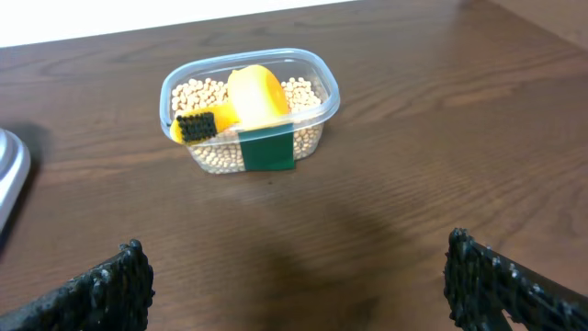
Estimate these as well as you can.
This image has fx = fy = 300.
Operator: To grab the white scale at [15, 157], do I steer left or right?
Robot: left
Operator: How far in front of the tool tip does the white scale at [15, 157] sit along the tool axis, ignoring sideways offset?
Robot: roughly 0.192 meters
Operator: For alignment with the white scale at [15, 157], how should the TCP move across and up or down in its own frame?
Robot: left: 0.272 meters and down: 0.043 meters
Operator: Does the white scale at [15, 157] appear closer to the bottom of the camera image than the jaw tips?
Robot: no
